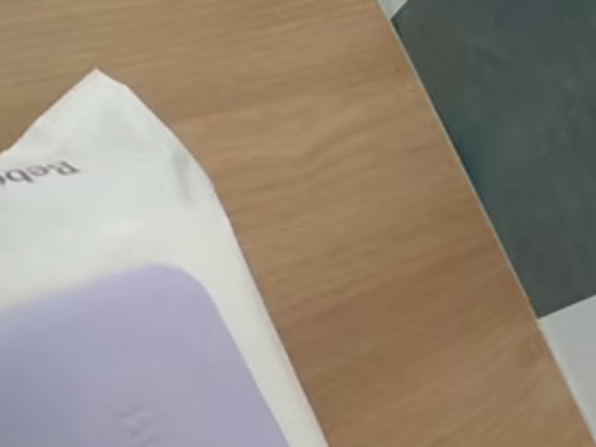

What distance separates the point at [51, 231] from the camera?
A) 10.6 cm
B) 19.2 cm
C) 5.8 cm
B
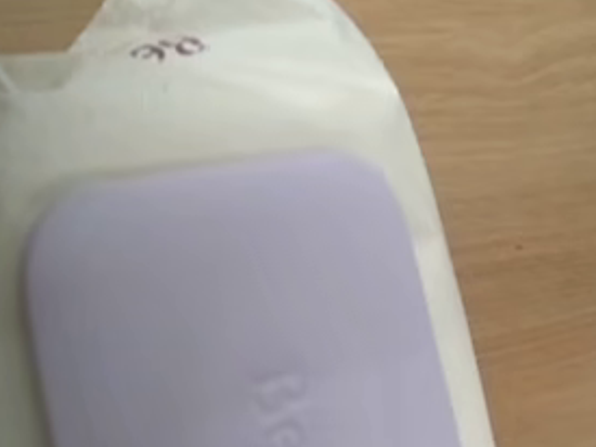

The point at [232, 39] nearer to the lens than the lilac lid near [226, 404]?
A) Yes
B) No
B
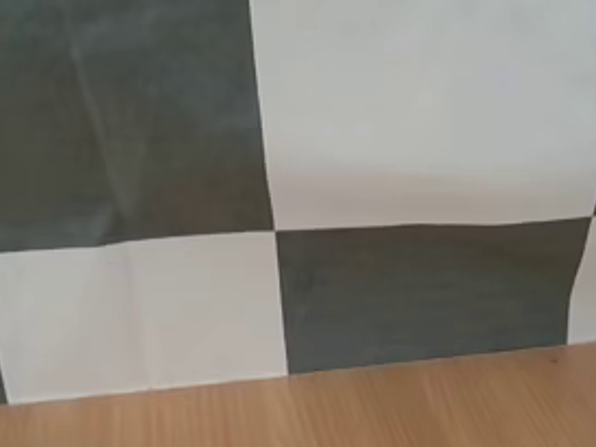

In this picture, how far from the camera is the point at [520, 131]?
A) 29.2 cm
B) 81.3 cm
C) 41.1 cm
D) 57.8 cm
C
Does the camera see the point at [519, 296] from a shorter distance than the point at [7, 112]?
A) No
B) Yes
A
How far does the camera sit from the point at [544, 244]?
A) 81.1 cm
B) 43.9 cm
B
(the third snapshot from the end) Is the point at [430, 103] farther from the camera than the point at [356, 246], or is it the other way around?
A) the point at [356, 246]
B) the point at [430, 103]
B
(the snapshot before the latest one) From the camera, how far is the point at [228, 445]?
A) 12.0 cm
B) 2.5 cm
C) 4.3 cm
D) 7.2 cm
A
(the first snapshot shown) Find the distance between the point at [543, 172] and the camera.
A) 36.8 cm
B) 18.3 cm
A
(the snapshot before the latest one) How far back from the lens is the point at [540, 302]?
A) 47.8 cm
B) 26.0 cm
B
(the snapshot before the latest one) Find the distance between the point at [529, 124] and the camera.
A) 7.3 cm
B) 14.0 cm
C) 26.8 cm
C
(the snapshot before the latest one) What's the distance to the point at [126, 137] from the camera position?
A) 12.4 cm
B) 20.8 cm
A
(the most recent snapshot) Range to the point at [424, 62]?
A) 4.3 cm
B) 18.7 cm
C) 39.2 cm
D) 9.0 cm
C
